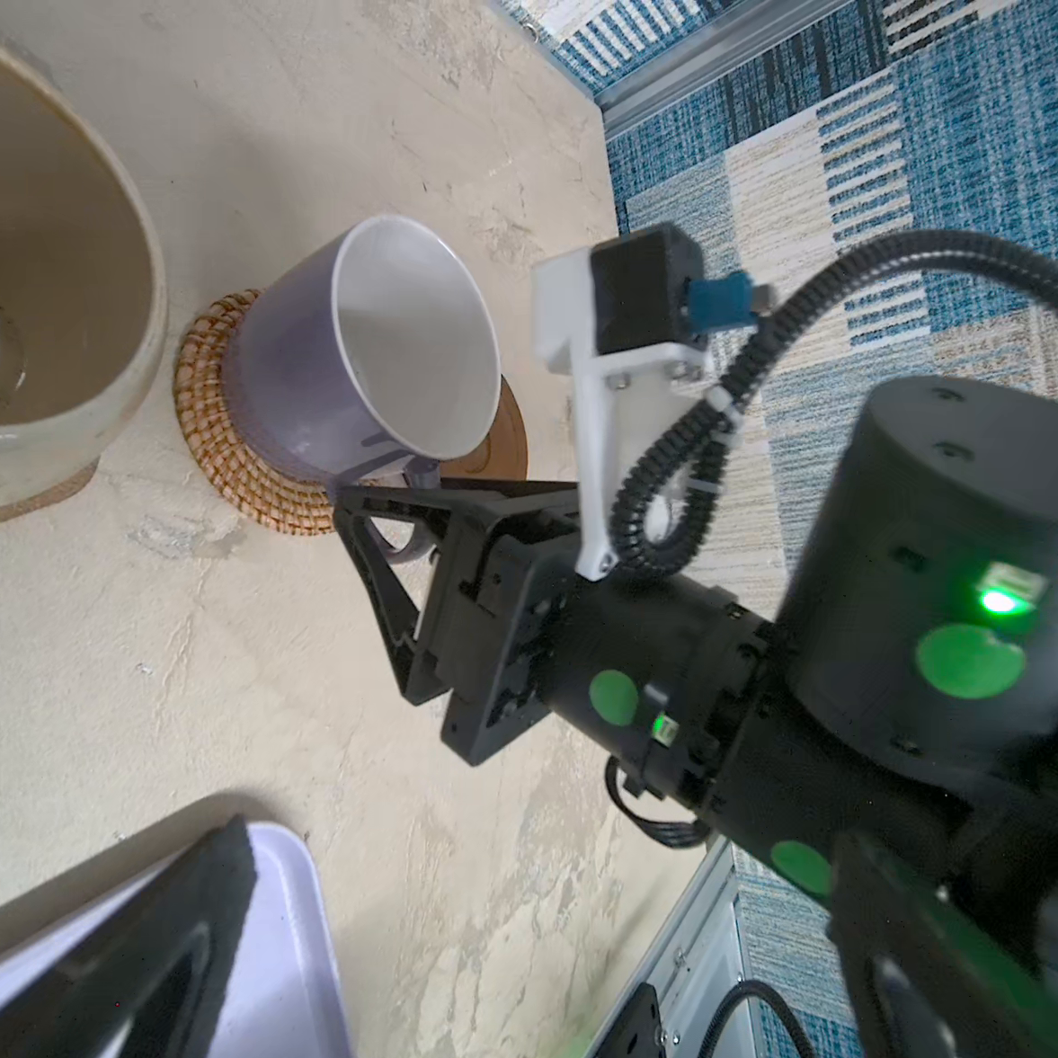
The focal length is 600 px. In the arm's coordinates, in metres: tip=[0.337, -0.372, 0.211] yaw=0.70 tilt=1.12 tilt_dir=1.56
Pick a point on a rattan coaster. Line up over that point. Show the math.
Rattan coaster: pixel (276, 500)
Where the gripper would land: (71, 788)
Offset right in the picture ≈ 0.054 m
Offset up in the picture ≈ 0.108 m
Picture right, in the arm's axes = (cos(yaw), sin(yaw)) = (cos(0.70), sin(0.70)) = (0.765, 0.644)
Picture up, in the arm's axes = (-sin(yaw), cos(yaw)) = (-0.644, 0.765)
Move = offset right * picture right + offset up * picture up = 0.054 * (0.765, 0.644) + 0.108 * (-0.644, 0.765) = (-0.028, 0.117) m
Goal = tip + move = (0.337, -0.372) + (-0.028, 0.117) = (0.309, -0.255) m
Distance to move = sqrt((-0.028)^2 + 0.117^2) = 0.120 m
Lined up already (within 0.02 m)? 0.120 >= 0.02, so no
